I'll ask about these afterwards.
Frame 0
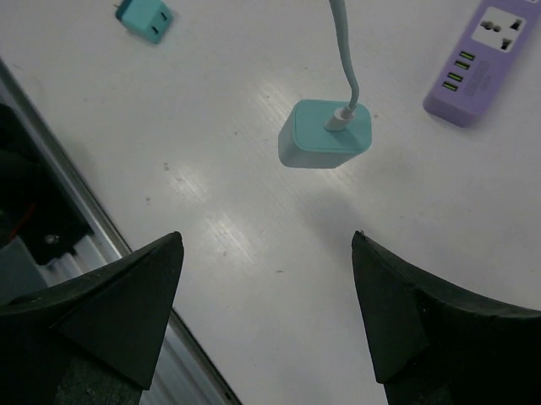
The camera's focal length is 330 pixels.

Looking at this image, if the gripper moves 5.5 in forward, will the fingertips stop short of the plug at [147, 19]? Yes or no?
Yes.
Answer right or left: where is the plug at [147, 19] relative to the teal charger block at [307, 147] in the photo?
Left.
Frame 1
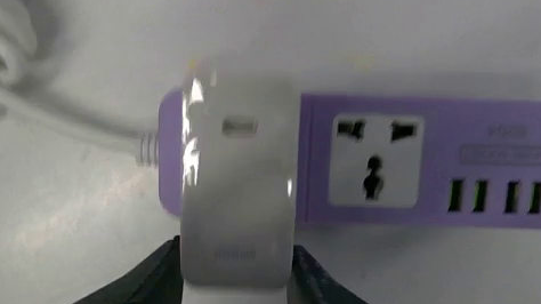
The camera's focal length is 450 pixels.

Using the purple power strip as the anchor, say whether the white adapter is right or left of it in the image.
Left.
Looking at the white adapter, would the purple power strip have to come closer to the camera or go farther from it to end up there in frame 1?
Closer.
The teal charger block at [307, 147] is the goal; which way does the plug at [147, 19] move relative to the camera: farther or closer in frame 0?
Closer.
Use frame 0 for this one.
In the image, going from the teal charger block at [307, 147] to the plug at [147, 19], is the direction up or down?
Up.
